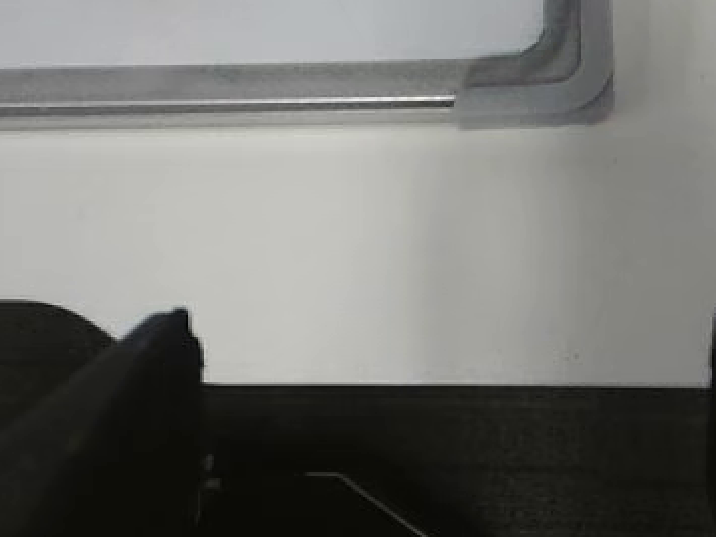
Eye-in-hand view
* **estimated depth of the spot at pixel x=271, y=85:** 0.304 metres
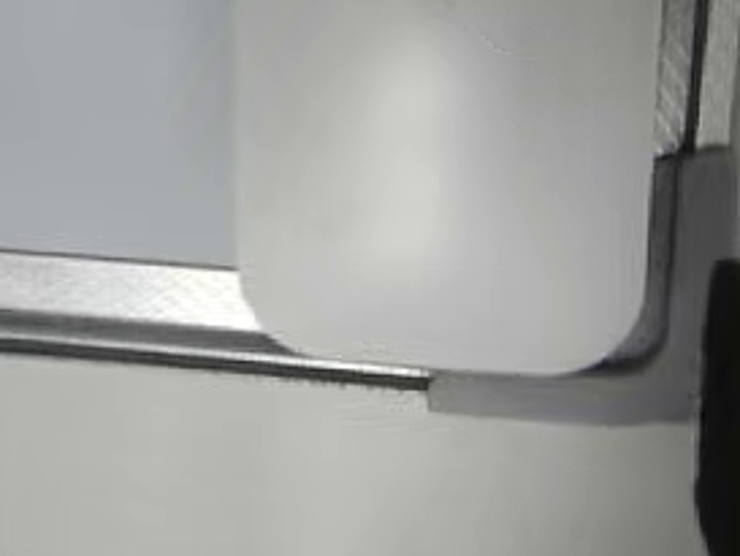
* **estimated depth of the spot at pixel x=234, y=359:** 0.258 metres
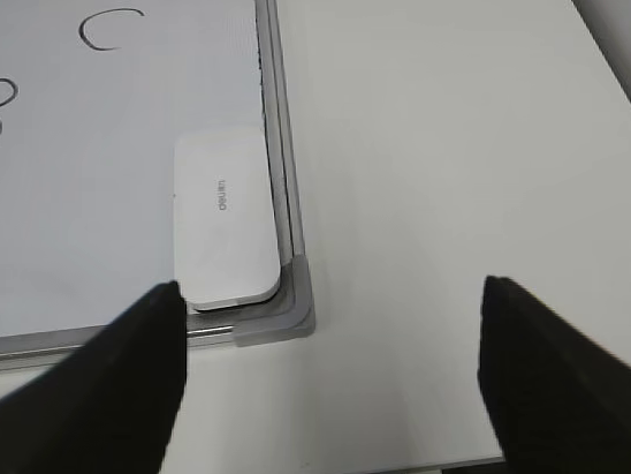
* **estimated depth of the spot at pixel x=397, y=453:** 0.311 metres
